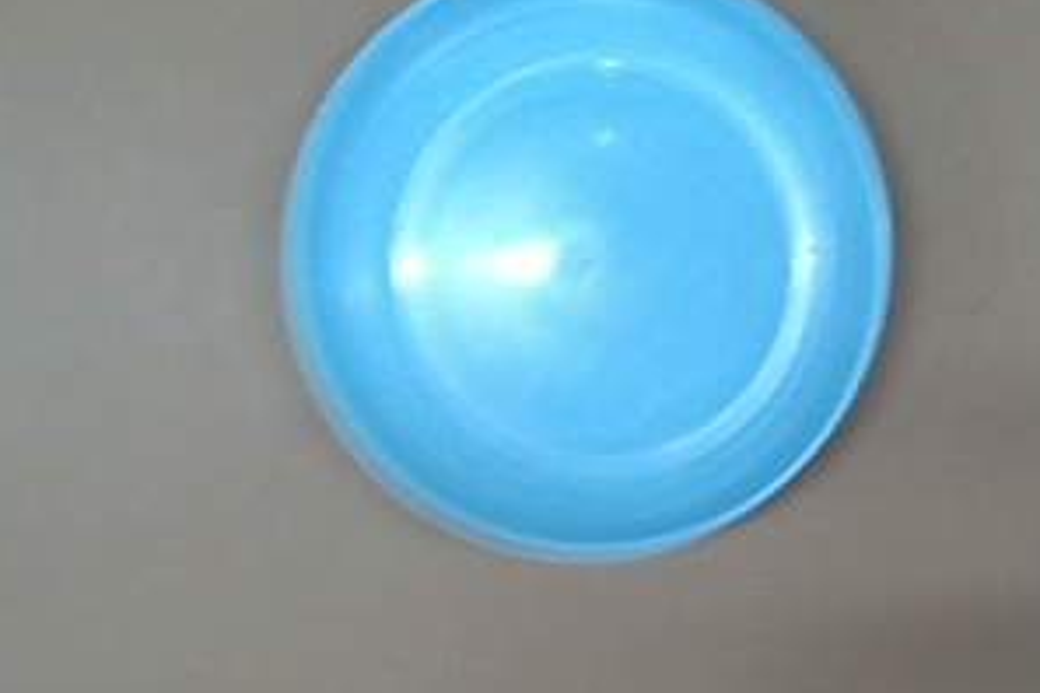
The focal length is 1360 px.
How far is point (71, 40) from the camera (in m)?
0.468
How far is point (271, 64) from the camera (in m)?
0.469
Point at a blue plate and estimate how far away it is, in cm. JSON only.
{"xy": [593, 222], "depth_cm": 46.7}
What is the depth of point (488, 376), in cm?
47.5
